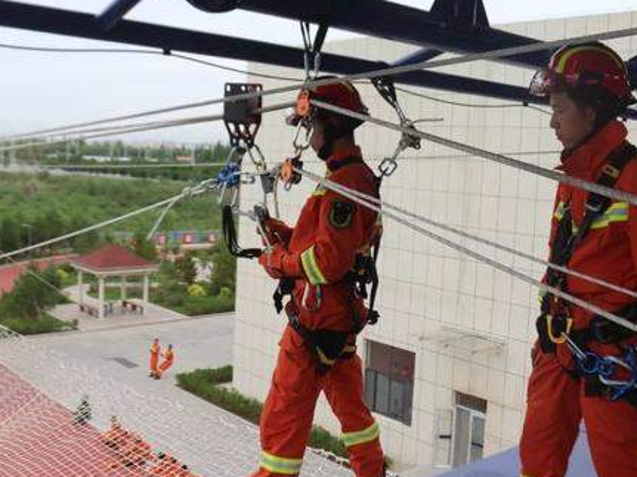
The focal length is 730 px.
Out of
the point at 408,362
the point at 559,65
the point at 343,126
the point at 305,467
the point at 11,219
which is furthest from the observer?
the point at 11,219

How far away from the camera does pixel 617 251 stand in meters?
1.93

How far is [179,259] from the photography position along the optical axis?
105 feet

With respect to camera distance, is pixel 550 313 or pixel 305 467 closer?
pixel 550 313

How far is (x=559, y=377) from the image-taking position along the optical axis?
2.10 meters

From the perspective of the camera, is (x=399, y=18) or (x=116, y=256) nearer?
(x=399, y=18)

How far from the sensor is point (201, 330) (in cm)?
2587

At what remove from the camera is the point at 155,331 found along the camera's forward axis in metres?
25.4

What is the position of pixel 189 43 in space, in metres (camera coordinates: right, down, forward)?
(-0.42, -0.65, 2.44)

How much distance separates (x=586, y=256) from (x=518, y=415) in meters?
9.55

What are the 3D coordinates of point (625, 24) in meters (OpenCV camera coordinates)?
(3.88, -2.71, 8.92)

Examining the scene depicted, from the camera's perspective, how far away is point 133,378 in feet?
63.8

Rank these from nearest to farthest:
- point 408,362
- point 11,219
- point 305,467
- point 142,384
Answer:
point 305,467, point 408,362, point 142,384, point 11,219

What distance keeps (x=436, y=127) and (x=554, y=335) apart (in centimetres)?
970

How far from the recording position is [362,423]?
2.56 metres

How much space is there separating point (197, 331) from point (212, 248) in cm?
862

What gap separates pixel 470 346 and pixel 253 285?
5.98 m

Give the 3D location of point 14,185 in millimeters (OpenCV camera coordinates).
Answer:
(-14312, -2534, 35675)

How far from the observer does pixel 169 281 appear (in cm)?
3107

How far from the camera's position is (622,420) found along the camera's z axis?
1.91 meters

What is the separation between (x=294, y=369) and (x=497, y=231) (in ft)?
28.9

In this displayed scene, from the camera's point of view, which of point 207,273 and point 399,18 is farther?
point 207,273

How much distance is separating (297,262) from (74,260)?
84.2 feet
